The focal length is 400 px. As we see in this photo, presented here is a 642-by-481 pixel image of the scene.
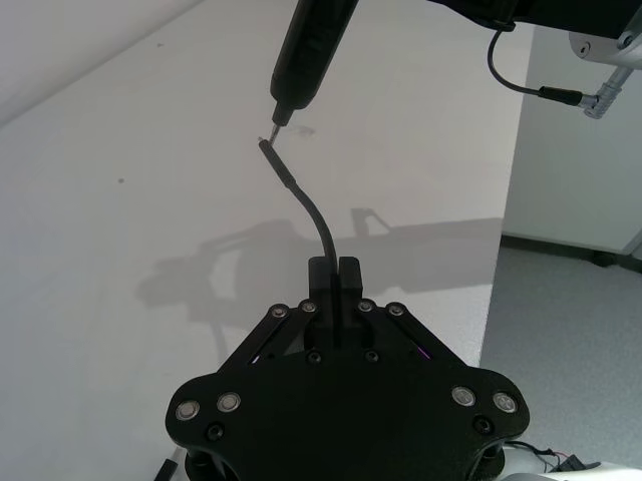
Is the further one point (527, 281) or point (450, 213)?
point (527, 281)

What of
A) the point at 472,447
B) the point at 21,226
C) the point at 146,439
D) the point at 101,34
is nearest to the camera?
the point at 472,447

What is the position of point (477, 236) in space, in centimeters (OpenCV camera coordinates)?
(13.6, -0.5, 34.0)

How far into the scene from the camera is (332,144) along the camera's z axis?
420 millimetres

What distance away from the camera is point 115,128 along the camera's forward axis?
44.5 centimetres

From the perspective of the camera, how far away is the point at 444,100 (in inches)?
18.76

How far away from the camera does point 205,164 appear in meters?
0.403

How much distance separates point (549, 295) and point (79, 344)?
119.7 cm

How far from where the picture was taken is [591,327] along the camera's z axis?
106.9cm

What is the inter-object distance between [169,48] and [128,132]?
209mm

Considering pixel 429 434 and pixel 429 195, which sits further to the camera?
pixel 429 195

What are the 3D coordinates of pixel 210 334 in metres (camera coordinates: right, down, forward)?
(-0.080, 0.067, 0.285)

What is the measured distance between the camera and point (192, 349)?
0.280 meters

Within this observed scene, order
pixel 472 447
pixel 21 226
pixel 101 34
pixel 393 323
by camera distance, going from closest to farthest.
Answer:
pixel 472 447 < pixel 393 323 < pixel 21 226 < pixel 101 34

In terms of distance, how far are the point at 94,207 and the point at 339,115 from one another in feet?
0.898

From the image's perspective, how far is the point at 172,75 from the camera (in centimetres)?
52.2

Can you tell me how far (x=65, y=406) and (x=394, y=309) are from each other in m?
0.243

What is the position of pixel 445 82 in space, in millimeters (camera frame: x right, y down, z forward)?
(161, -205, 503)

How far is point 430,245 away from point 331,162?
135 mm

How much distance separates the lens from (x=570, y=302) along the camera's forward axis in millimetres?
1119

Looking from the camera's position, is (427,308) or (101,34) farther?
(101,34)

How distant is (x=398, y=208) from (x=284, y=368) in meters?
0.264

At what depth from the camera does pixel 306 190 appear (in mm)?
375
